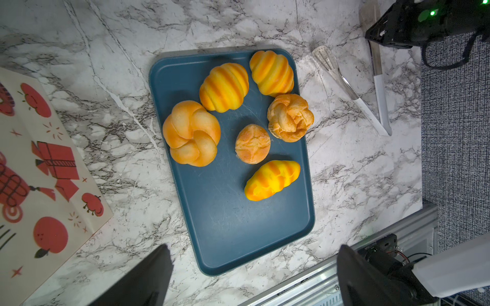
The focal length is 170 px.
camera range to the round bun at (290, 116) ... 11.9 inches
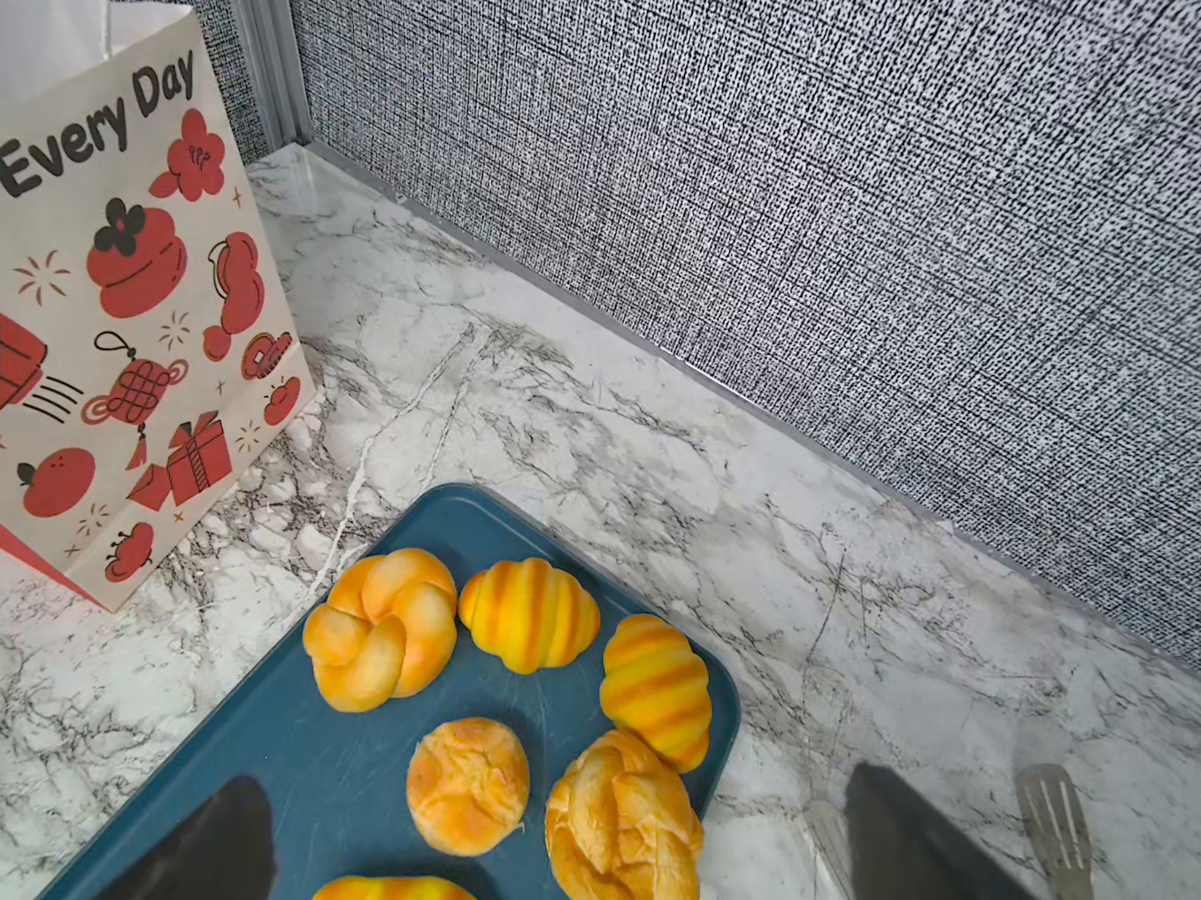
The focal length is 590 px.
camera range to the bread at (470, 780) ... 12.7 inches
